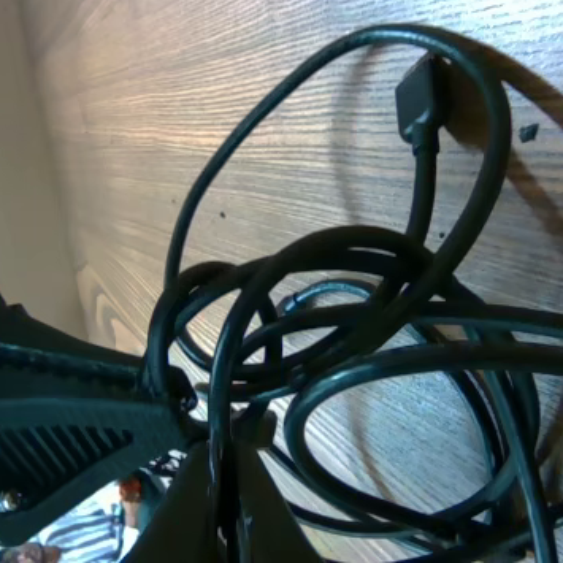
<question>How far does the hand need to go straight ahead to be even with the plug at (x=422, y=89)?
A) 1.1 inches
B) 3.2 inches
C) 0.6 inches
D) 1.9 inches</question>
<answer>B</answer>
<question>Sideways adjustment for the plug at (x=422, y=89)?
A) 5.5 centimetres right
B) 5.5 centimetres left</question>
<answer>A</answer>
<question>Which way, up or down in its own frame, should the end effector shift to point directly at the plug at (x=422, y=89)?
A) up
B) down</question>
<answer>A</answer>
